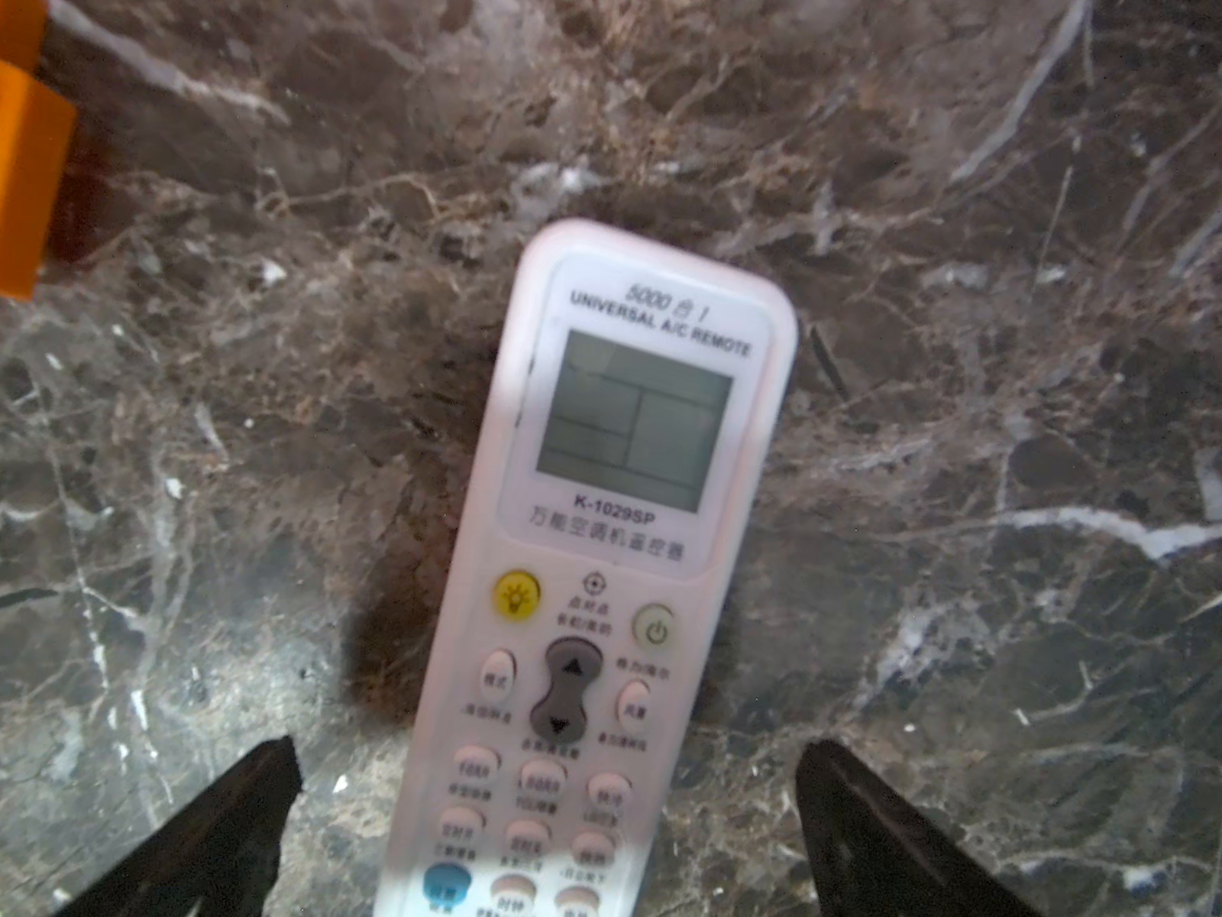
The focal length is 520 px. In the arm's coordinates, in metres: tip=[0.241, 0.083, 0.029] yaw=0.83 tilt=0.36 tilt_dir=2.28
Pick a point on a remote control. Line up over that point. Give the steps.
Remote control: pixel (610, 556)
Going straight down, the gripper lands at: (538, 769)
Error right in the picture ≈ 0.014 m
Error up in the picture ≈ 0.037 m
Picture right, in the arm's axes = (cos(yaw), sin(yaw)) = (cos(0.83), sin(0.83)) = (0.675, 0.738)
Picture up, in the arm's axes = (-sin(yaw), cos(yaw)) = (-0.738, 0.675)
Move = error right · picture right + error up · picture up = 0.014 · (0.675, 0.738) + 0.037 · (-0.738, 0.675) = (-0.018, 0.035) m
New position = tip + move = (0.241, 0.083) + (-0.018, 0.035) = (0.223, 0.118) m
Length of the move = √((-0.018)² + 0.035²) = 0.039 m
Lined up to begin with (within 0.02 m)? 0.039 ≥ 0.02, so no
